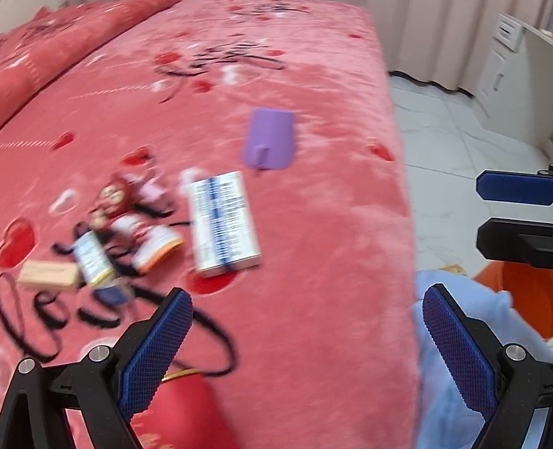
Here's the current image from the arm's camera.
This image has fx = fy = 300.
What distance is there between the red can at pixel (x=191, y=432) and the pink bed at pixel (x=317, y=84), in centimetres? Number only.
55.9
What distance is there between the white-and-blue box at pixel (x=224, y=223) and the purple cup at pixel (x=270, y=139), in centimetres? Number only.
12.7
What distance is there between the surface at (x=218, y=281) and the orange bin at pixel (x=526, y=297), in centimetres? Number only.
70.0
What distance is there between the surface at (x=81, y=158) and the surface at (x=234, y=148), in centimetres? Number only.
25.9
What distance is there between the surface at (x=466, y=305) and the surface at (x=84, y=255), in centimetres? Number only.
38.8
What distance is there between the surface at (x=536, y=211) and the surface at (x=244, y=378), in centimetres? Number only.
146.7
